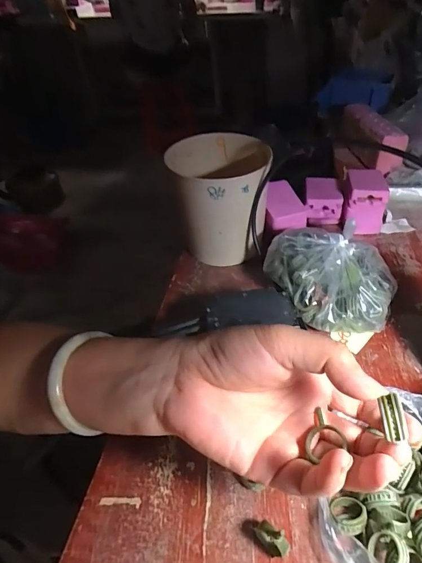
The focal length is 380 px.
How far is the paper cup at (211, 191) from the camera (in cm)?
44.8
